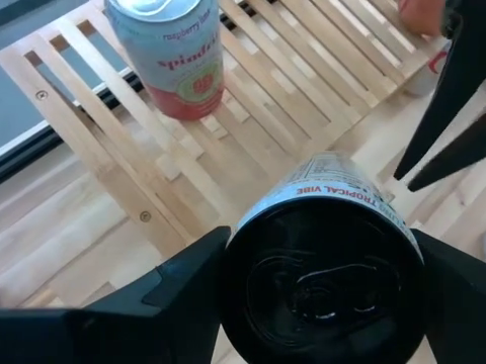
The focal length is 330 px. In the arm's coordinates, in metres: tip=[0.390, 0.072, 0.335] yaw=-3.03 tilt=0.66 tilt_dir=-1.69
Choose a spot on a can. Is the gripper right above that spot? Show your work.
Can: at (167, 51)
Where the gripper would land: (316, 242)
Error right in the image ~ -0.070 m
Error up in the image ~ 0.117 m
Image right, in the arm's axes = (cos(yaw), sin(yaw)) = (cos(-3.03), sin(-3.03)) = (-0.994, -0.111)
Image up, in the arm's axes = (-sin(yaw), cos(yaw)) = (0.111, -0.994)
Move = error right * image right + error up * image up = -0.070 * (-0.994, -0.111) + 0.117 * (0.111, -0.994) = (0.083, -0.109) m
Target = tip + move = (0.390, 0.072) + (0.083, -0.109) = (0.473, -0.037) m
Distance to move = sqrt(0.083**2 + (-0.109)**2) = 0.137 m
Lined up (within 0.02 m)? 0.137 >= 0.02, so no
